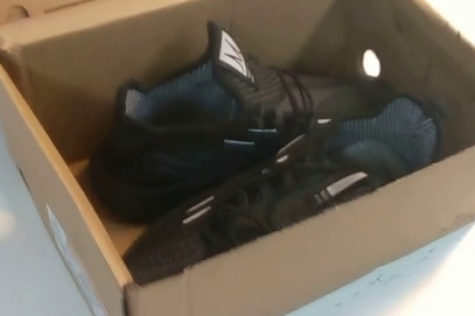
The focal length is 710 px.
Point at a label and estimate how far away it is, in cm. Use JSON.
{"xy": [76, 268], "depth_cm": 48.8}
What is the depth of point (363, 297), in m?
0.543
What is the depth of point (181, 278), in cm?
37.9
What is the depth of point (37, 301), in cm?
51.0
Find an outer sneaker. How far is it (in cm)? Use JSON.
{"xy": [335, 163], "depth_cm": 50.9}
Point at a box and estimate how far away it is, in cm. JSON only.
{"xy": [71, 27], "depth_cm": 49.7}
